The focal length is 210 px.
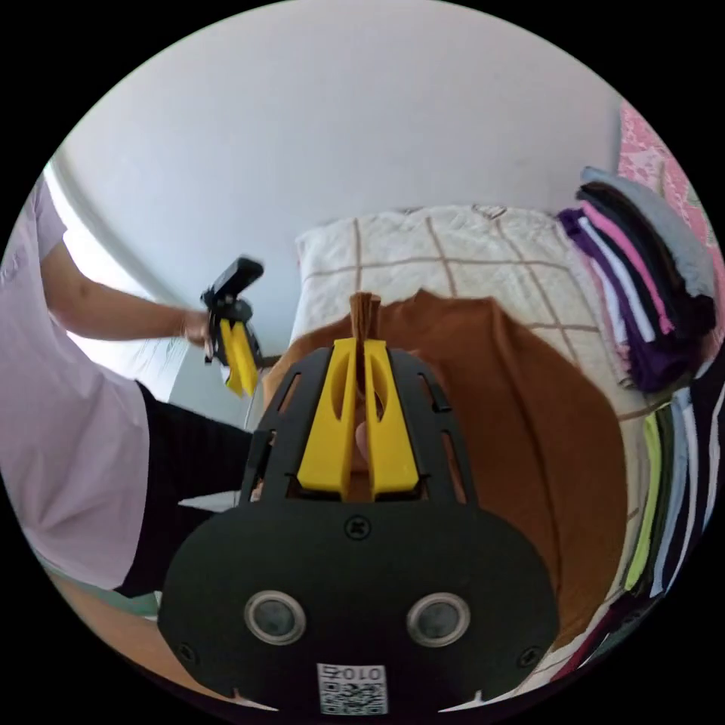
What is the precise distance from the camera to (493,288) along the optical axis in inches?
15.64

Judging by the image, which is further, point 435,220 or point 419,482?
point 435,220

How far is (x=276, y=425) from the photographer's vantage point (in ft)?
0.244

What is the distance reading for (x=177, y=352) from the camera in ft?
3.362

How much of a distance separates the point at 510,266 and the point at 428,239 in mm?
230

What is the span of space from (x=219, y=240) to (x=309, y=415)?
935 millimetres

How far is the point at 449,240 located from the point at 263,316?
3.198ft

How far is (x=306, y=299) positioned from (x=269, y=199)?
388mm

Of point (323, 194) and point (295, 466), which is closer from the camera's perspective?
point (295, 466)

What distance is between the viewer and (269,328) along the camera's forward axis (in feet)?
3.860

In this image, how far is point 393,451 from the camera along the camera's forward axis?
68 mm

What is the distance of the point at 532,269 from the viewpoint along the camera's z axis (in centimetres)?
39.1

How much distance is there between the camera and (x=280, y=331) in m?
1.191

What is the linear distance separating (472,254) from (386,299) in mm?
272

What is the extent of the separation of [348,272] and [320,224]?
25.9cm

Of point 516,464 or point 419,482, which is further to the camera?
point 516,464

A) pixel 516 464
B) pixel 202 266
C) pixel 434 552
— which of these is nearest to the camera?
pixel 434 552

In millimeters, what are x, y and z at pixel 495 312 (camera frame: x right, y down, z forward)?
(257, -110, 357)

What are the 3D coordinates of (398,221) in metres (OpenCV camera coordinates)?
(0.104, -0.442, 0.541)

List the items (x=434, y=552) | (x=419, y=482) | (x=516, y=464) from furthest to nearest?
(x=516, y=464), (x=419, y=482), (x=434, y=552)

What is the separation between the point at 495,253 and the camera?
0.443m

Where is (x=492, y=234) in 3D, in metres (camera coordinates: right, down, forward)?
(0.373, -0.391, 0.475)

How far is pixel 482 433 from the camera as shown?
0.268 meters
